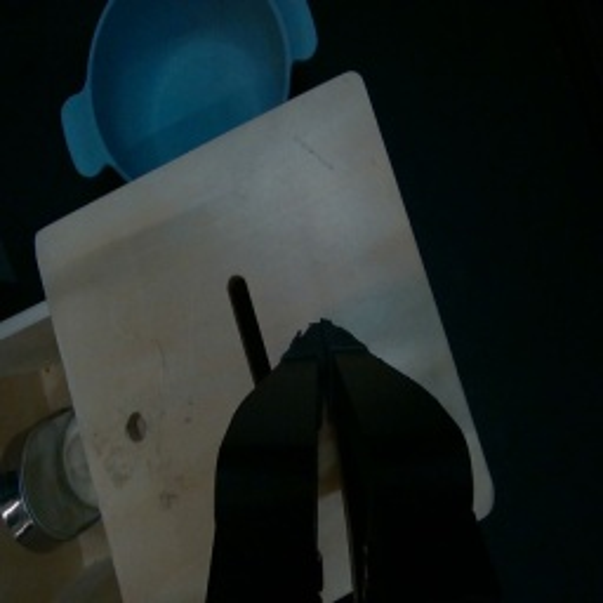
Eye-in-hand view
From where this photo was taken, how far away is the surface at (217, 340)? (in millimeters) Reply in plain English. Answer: Around 158 millimeters.
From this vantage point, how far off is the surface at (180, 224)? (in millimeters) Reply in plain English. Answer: It's about 160 millimeters away.
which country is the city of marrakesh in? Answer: morocco
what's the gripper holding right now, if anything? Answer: nothing that can be seen
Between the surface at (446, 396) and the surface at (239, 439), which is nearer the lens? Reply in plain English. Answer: Looks like the surface at (239, 439).
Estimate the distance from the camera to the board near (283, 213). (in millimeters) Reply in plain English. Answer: Approximately 161 millimeters.
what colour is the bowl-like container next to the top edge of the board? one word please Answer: blue
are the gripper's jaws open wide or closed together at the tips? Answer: the jaws are closed together at the tips.
